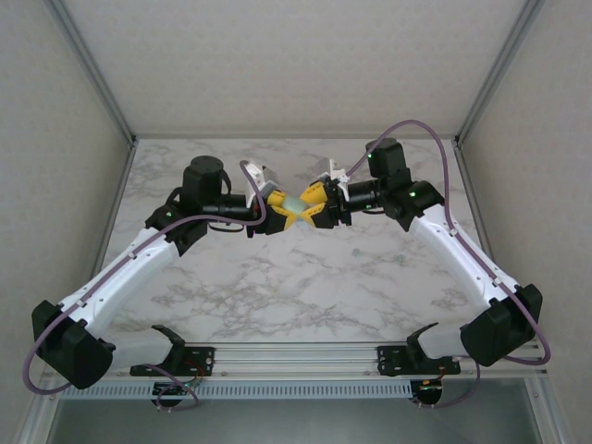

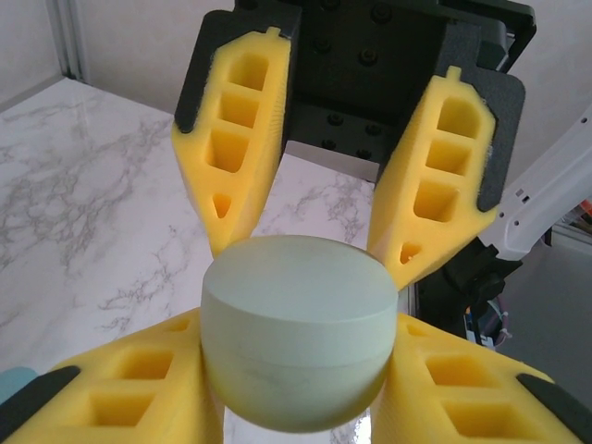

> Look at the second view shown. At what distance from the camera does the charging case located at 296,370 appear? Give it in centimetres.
5.8 centimetres
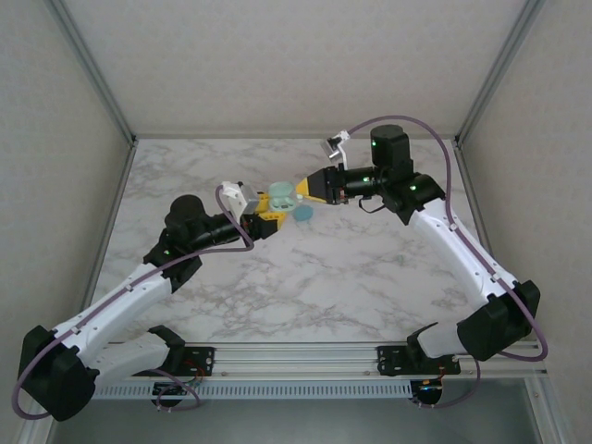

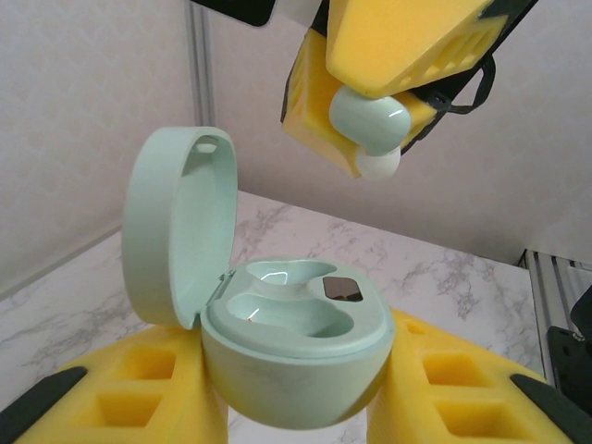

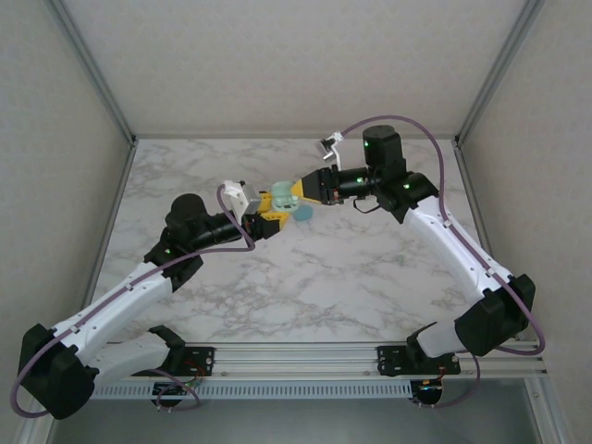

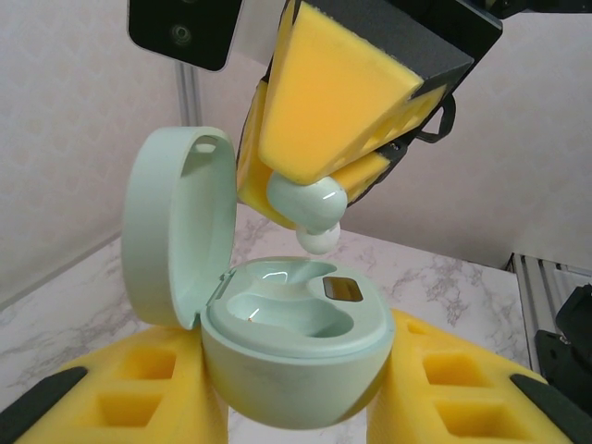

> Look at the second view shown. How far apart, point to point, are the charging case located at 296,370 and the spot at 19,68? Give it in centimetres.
81.4 centimetres
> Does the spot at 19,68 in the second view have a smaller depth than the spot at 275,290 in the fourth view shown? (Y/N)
N
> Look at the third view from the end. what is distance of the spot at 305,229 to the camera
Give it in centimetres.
71.1 centimetres
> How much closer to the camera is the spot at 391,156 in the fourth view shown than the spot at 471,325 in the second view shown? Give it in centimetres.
41.2 centimetres
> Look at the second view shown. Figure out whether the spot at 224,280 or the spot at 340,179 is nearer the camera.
The spot at 224,280
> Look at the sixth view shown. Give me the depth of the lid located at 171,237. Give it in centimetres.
5.6 centimetres
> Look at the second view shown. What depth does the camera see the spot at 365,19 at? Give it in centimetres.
11.0 centimetres
